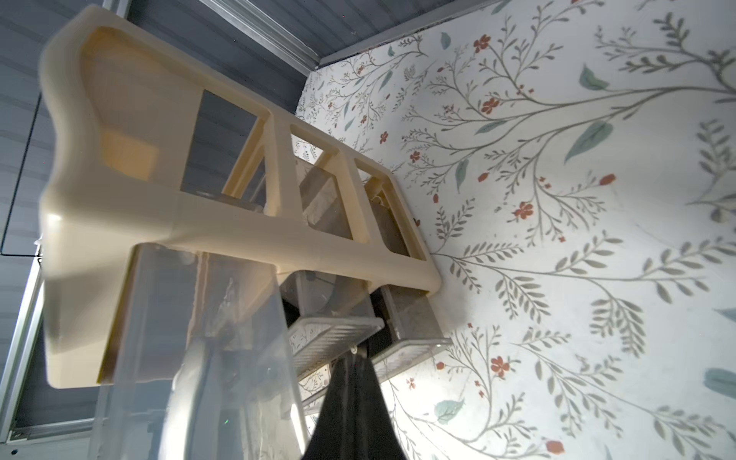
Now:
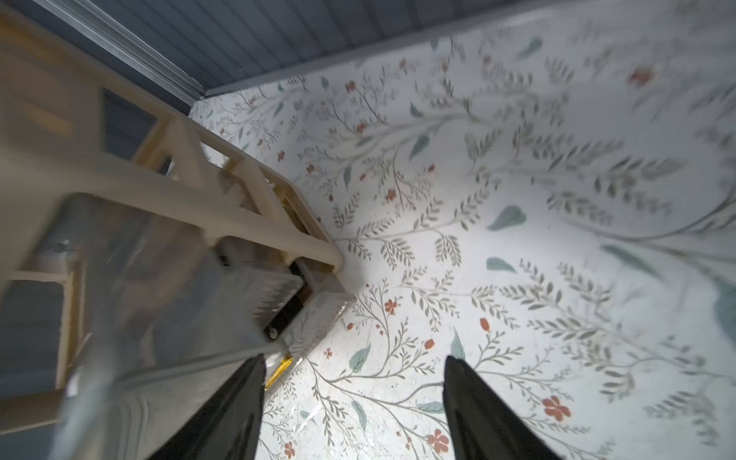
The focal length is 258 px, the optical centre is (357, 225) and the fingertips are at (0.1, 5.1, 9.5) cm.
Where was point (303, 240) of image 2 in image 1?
[393, 265]
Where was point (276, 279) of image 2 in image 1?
[349, 325]
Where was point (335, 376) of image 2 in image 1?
[417, 414]
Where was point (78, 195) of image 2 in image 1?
[143, 245]
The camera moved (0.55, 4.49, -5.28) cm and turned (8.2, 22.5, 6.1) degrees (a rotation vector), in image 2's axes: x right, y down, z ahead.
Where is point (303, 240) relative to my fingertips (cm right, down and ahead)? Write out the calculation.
Same point in image 1: (393, 265)
Lens distortion: small
Without the rotation = (393, 265) rotated by (-8.2, -22.5, -6.1) degrees = (296, 307)
Parallax in y = 307 - 240 = 67 px
Pixels from centre = 307 - 225 = 82 px
Depth = (focal length * move down - pixels from centre * move ahead) / parallax = (258 * 4.49 - 82 * (-5.28)) / 67 = (1158.42 - (-432.96)) / 67 = 1591.38 / 67 = 23.8 cm
Right of the camera = (x - centre x) * depth / focal length = (303 - 357) * 23.8 / 258 = -5.0 cm
Down from the camera = (y - centre y) * depth / focal length = (240 - 225) * 23.8 / 258 = 1.4 cm
From the fingertips = (right, down, depth) - fingertips = (-5.0, 1.4, 23.8) - (0.1, 5.1, 9.5) = (-5.1, -3.7, 14.3) cm
If I closed now, would that point be between the fingertips? no
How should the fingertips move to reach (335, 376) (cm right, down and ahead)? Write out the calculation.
Same point in image 1: (417, 414)
Lens distortion: small
Without the rotation = (417, 414) rotated by (-8.2, -22.5, -6.1) degrees = (339, 468)
Parallax in y = 468 - 376 = 92 px
Pixels from centre = 468 - 225 = 243 px
Depth = (focal length * move down - pixels from centre * move ahead) / parallax = (258 * 4.49 - 243 * (-5.28)) / 92 = (1158.42 - (-1283.04)) / 92 = 2441.46 / 92 = 26.5 cm
Right of the camera ~ -2.1 cm
Down from the camera ~ 14.4 cm
From the fingertips = (right, down, depth) - fingertips = (-2.1, 14.4, 26.5) - (0.1, 5.1, 9.5) = (-2.2, 9.3, 17.0) cm
If I closed now, would that point be between the fingertips? no
